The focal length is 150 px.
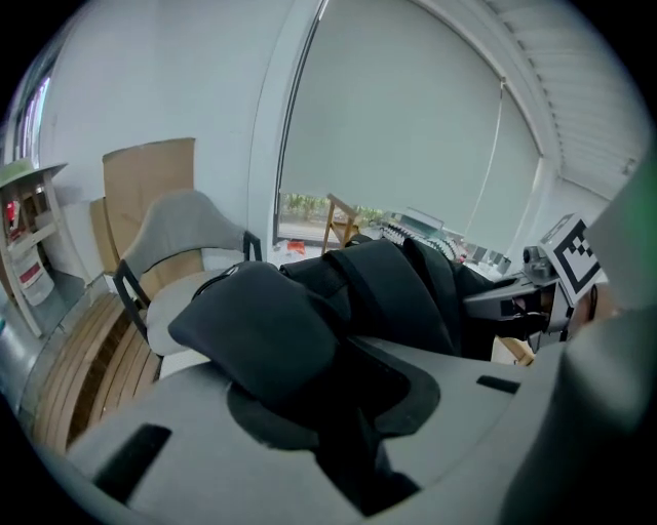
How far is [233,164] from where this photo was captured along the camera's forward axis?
0.520 meters

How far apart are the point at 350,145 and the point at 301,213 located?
0.545 meters

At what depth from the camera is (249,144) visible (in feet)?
1.623

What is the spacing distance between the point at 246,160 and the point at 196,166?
23.4cm

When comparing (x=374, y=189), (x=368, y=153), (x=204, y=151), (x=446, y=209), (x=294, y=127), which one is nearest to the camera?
(x=204, y=151)

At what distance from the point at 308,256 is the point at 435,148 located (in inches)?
46.65

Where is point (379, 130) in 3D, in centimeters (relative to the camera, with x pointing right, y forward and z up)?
(29.3, 72.0, 77.1)

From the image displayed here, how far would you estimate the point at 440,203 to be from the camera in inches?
41.19

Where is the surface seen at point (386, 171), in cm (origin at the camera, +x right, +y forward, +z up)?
(36.0, 85.9, 57.0)

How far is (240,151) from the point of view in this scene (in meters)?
0.501

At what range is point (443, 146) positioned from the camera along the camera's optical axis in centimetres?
80.3

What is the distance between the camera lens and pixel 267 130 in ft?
1.570

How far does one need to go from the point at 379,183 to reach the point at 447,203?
2.234 feet

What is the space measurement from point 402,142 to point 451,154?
0.466 meters

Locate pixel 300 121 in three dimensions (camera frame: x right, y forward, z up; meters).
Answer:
(-0.151, 0.638, 0.739)

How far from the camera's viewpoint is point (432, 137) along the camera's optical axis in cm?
76.8

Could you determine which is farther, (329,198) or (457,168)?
(457,168)

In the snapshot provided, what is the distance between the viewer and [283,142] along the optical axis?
0.684 m

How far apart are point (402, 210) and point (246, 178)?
0.987 meters

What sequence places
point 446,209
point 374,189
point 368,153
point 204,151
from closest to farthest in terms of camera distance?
point 204,151 → point 368,153 → point 374,189 → point 446,209

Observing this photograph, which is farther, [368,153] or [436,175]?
[436,175]

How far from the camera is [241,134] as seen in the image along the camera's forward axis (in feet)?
1.539

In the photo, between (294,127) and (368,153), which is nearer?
(294,127)
